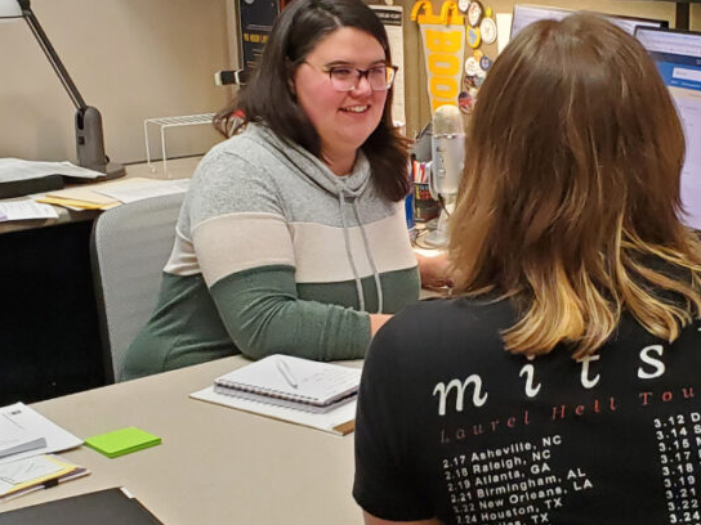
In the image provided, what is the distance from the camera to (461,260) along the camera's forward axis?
1.26m

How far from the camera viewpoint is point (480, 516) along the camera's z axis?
1192 millimetres

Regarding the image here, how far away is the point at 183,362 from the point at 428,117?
1.16 metres

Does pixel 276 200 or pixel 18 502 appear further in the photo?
pixel 276 200

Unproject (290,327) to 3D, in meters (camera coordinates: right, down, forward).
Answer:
(-0.09, 0.10, 2.02)

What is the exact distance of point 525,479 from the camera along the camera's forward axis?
116cm

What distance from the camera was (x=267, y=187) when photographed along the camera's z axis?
2112 millimetres

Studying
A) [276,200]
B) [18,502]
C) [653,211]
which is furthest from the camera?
[276,200]

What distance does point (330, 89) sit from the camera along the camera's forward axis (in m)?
2.18

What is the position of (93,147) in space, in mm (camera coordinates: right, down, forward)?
(-699, -315, 3549)

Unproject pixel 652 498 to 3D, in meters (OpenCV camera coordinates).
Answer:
(0.27, 0.21, 1.15)

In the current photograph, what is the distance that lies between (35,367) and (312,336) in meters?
1.71

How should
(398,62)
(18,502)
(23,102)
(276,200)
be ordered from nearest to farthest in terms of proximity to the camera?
(18,502) → (276,200) → (398,62) → (23,102)

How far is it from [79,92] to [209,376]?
1.86 metres

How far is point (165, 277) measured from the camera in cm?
222

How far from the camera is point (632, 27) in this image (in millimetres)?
2329

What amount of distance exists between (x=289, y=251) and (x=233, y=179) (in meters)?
0.15

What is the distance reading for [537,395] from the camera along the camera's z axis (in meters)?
1.15

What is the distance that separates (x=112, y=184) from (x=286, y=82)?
135 cm

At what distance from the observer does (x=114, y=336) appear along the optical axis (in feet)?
7.86

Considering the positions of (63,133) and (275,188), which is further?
(63,133)

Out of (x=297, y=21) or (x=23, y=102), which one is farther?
(x=23, y=102)

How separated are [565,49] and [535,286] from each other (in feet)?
0.74
